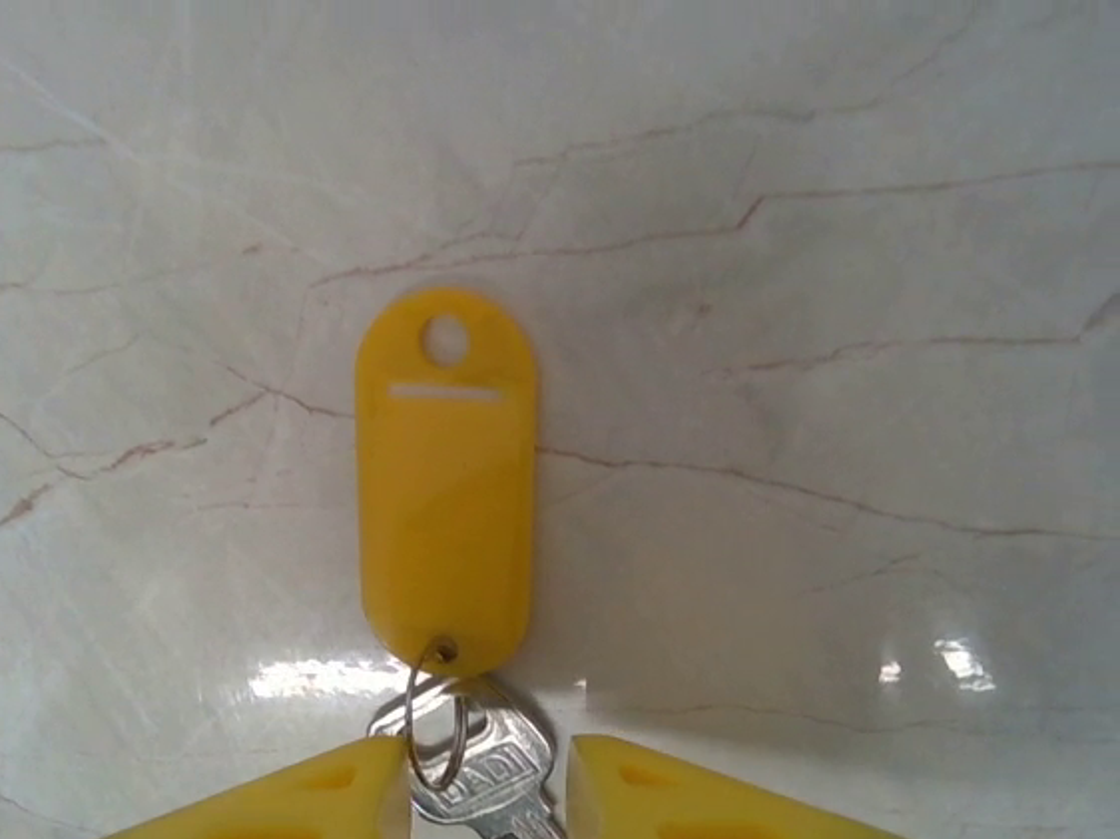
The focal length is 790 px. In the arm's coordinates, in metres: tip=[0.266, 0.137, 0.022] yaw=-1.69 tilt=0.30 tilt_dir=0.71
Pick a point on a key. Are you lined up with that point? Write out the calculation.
Key: at (523, 784)
Where the gripper would land: (505, 719)
Offset right in the image ≈ 0.002 m
Offset up in the image ≈ -0.009 m
Image right, in the arm's axes = (cos(yaw), sin(yaw)) = (cos(-1.69), sin(-1.69)) = (-0.119, -0.993)
Image up, in the arm's axes = (-sin(yaw), cos(yaw)) = (0.993, -0.119)
Move = offset right × image right + offset up × image up = 0.002 × (-0.119, -0.993) + (-0.009) × (0.993, -0.119) = (-0.009, -0.001) m
New position = tip + move = (0.266, 0.137) + (-0.009, -0.001) = (0.257, 0.136) m
Length of the move = √((-0.009)² + (-0.001)²) = 0.009 m
Lined up (within 0.02 m)? 0.009 < 0.02, so yes
